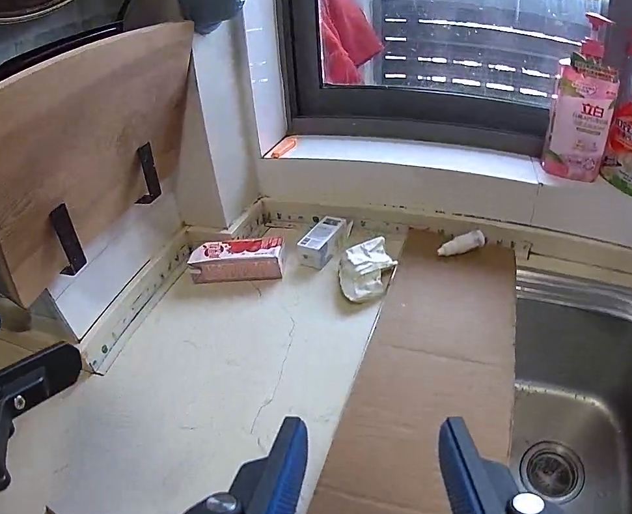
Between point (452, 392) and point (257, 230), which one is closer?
point (452, 392)

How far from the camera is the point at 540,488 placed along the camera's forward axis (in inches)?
17.24

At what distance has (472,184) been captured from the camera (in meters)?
0.54

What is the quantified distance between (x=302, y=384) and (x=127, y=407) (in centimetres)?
20.9

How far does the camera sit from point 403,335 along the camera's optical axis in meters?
0.43

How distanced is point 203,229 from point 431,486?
48.9 centimetres

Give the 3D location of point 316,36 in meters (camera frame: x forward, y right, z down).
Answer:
(0.635, -0.012, -0.395)

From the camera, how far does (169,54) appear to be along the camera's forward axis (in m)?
0.41

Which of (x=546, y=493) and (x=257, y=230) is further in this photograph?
(x=257, y=230)

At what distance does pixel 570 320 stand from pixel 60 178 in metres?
0.65

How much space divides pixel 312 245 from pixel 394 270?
116 mm

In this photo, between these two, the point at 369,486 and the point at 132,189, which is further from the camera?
the point at 132,189

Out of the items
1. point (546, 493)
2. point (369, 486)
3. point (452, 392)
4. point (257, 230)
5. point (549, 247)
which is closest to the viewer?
point (369, 486)

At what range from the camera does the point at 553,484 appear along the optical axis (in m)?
0.44

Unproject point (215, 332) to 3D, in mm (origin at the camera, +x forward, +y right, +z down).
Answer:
(478, -126, 90)

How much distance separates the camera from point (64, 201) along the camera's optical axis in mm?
348

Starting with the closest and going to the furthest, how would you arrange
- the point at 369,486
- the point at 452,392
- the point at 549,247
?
the point at 369,486
the point at 452,392
the point at 549,247

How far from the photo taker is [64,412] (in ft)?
1.30

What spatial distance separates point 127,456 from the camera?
0.35m

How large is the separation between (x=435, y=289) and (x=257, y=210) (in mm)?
322

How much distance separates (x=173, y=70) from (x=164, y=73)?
1.7 cm

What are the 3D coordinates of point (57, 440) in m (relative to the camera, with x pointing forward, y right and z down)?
(0.365, -0.319, 0.196)

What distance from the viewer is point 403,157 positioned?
583 millimetres
